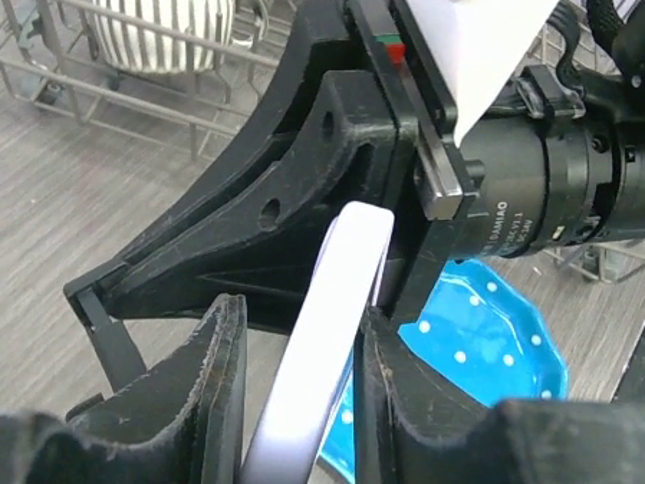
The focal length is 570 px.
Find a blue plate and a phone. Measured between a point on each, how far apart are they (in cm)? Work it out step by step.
Blue plate: pixel (477, 332), depth ≈ 42.2 cm
Phone: pixel (299, 411), depth ≈ 10.1 cm
Offset in the image plane ≈ 13.3 cm
Depth offset = 42.2 - 10.1 = 32.1 cm
Distance = sqrt(offset in the image plane^2 + depth offset^2) = sqrt(13.3^2 + 32.1^2) = 34.7 cm
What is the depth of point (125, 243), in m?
0.421
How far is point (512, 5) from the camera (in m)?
0.114
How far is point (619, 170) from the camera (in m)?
0.166
